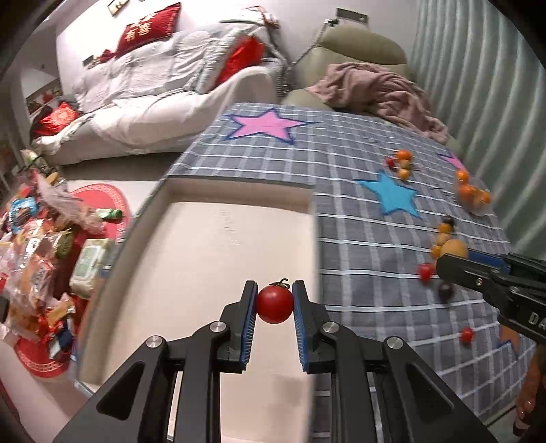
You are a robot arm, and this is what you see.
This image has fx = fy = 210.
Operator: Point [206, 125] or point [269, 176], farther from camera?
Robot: point [206, 125]
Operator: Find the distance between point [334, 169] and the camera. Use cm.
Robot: 34.3
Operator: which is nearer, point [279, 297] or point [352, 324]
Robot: point [279, 297]
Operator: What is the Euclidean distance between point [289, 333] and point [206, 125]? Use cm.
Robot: 104.1
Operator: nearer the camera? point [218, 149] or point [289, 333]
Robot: point [289, 333]
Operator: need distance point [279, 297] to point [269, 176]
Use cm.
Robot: 24.5
